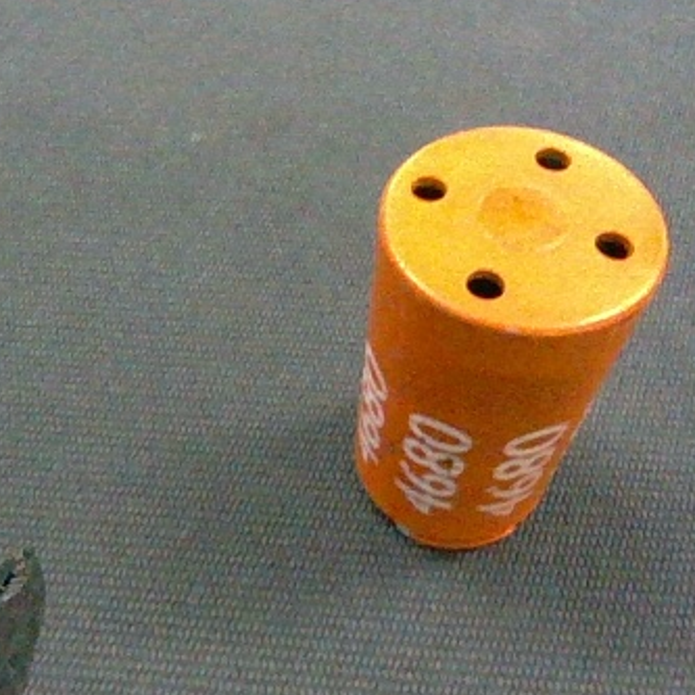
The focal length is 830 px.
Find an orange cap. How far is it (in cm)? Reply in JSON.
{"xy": [520, 264], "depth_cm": 12.0}
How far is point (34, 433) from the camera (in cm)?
19.1
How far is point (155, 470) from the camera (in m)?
0.18
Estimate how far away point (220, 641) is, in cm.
16.4
